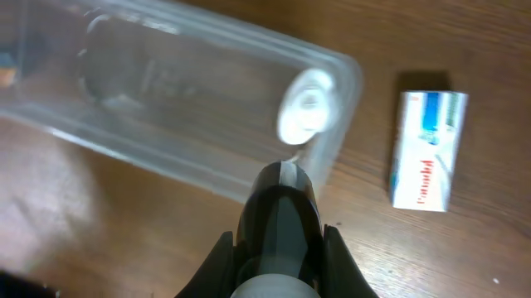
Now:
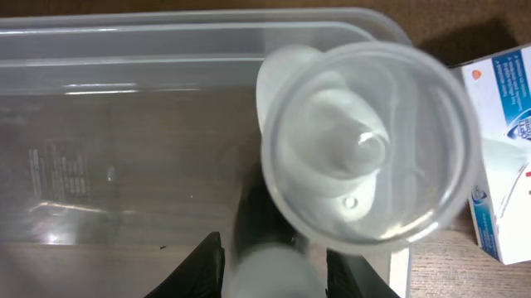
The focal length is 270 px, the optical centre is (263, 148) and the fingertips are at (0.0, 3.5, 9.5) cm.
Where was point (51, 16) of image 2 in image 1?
out of view
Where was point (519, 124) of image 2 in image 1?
[428, 133]
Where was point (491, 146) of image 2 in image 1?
[409, 140]
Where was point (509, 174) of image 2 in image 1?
[413, 158]
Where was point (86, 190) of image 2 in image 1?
[173, 95]
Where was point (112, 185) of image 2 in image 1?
[190, 96]
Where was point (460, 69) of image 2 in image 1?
[407, 93]
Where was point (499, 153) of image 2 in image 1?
[411, 145]
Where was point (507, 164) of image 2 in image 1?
[414, 153]
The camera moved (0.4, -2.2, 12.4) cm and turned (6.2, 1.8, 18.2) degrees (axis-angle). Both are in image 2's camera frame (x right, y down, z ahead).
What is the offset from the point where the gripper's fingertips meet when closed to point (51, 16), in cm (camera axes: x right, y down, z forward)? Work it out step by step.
Same point in image 1: out of view, so can't triangulate
Estimated depth ~ 17.7 cm
Right of the camera = (x - centre x) * depth / focal length = (51 - 263) * 17.7 / 270 = -13.9 cm
Down from the camera = (y - centre y) * depth / focal length = (16 - 148) * 17.7 / 270 = -8.7 cm
Offset = (right, down, depth) - fingertips = (-13.9, -8.7, 17.7) - (0.0, 3.5, 9.5) = (-13.9, -12.2, 8.2) cm
Would the fingertips close on that exact spot? no
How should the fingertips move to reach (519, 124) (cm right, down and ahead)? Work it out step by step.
Same point in image 1: (428, 133)
Lens distortion: small
Without the rotation = (428, 133) rotated by (-6.2, -1.8, -18.2) degrees = (407, 114)
Disparity in x = 407 - 519 = -112 px
Pixels from centre = 407 - 263 = 144 px
Depth = (focal length * move right - pixels from centre * move ahead) / disparity = (270 * 0.4 - 144 * 12.4) / (-112) = (108 - 1785.6) / (-112) = -1677.6 / (-112) = 15.0 cm
Right of the camera ~ 14.4 cm
Down from the camera ~ -1.3 cm
Offset = (right, down, depth) - fingertips = (14.4, -1.3, 15.0) - (0.0, 3.5, 9.5) = (14.4, -4.8, 5.5) cm
Would the fingertips close on that exact spot? no
